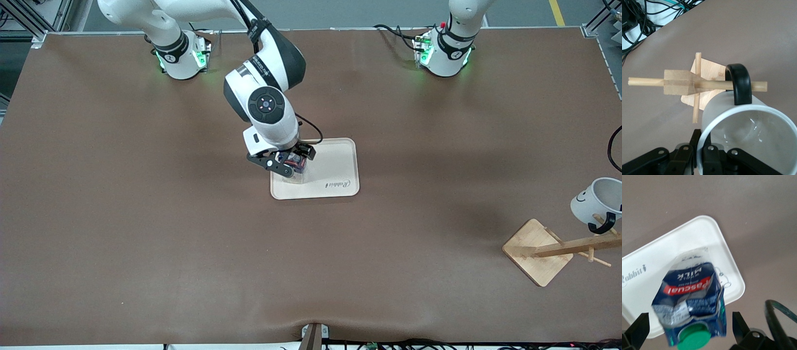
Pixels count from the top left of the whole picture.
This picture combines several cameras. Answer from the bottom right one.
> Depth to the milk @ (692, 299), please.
Depth: 13.7 cm.
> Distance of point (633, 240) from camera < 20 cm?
No.
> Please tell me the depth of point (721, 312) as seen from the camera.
Somewhere near 15.3 cm.
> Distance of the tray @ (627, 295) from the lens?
32.8 cm or so.
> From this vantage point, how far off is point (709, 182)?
Approximately 28.5 cm.
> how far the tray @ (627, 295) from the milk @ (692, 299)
26.9 cm
